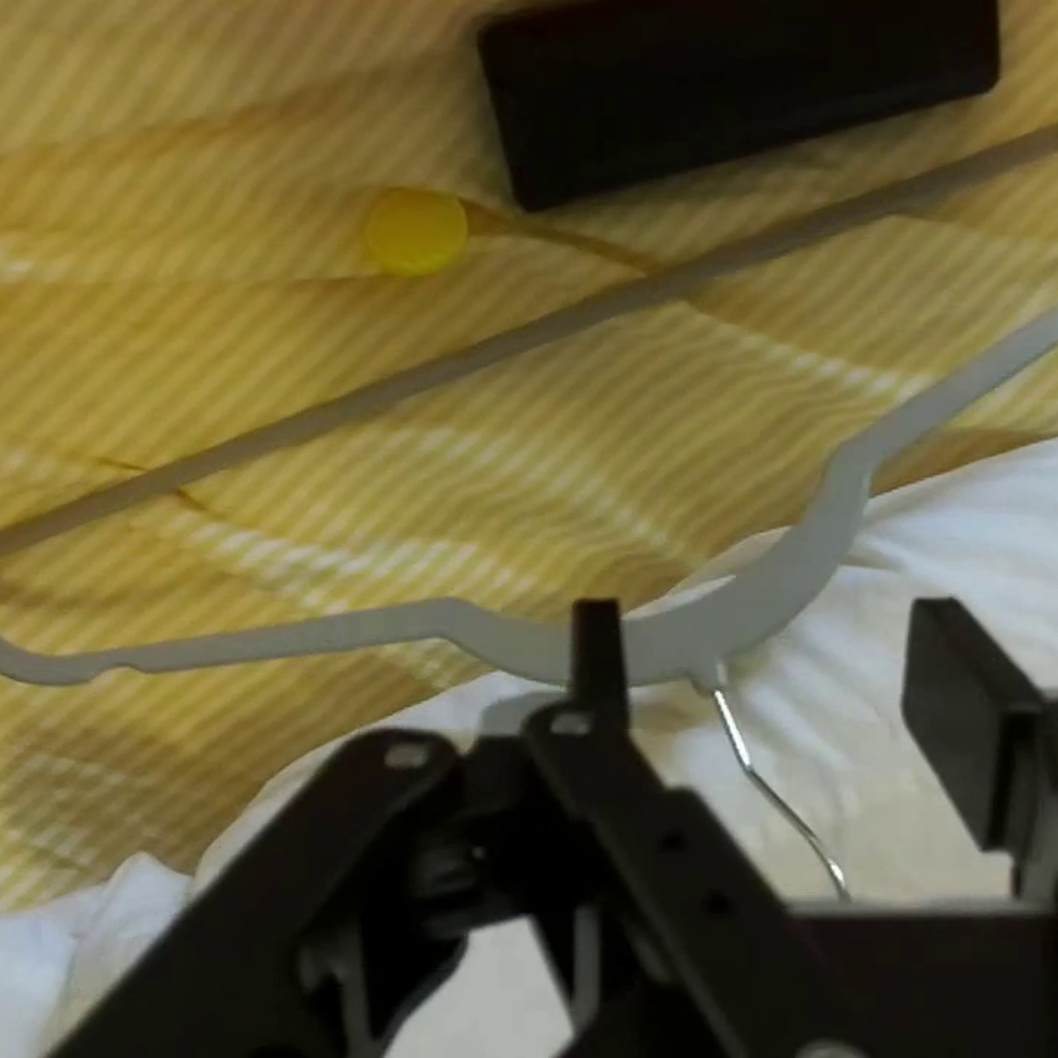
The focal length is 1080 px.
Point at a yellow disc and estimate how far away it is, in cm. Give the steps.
Location: (418, 218)
Edge pixels: (365, 232), (468, 232)
Size in pixels = 468 - 365 = 103 px
True size ≈ 3.2 cm
Distance from the camera = focal length · true size / size in pixels = 1080 · 3.2 / 103 = 33.6 cm
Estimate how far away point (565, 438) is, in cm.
36.8
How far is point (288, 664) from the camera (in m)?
0.378
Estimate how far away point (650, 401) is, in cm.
36.7
